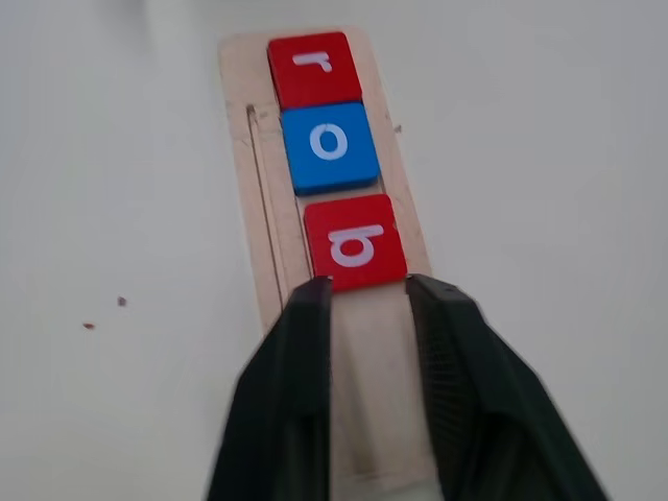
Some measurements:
The true width of the blue block is 2.9 cm.
